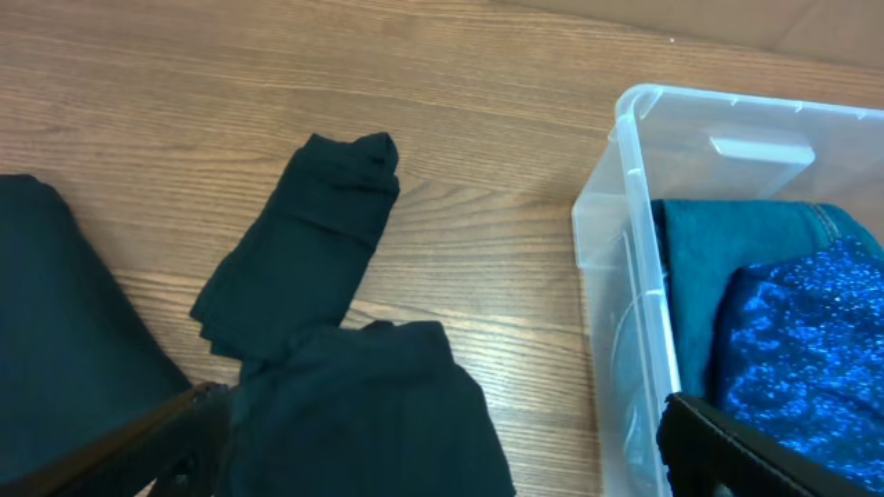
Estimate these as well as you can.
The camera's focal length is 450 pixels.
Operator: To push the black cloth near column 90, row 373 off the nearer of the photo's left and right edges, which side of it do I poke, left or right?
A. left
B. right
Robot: B
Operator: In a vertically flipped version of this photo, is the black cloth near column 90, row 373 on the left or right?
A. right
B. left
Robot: B
